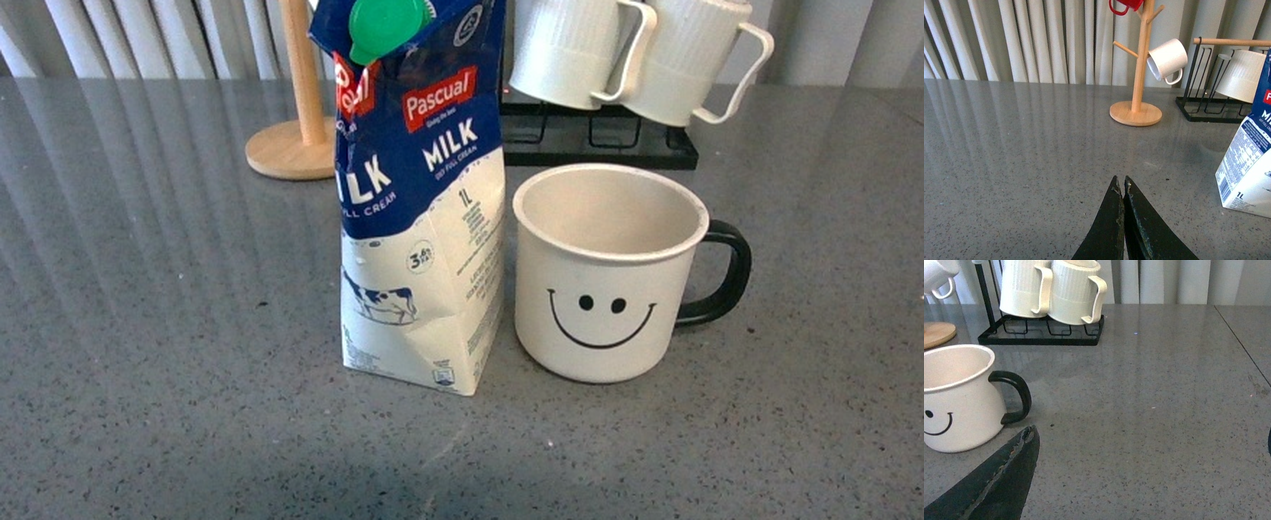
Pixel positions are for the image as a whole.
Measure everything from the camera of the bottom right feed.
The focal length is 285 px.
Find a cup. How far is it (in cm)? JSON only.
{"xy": [947, 397], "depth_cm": 24.6}
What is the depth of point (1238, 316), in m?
0.628
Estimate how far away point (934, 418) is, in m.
0.255
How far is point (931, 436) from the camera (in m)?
0.269
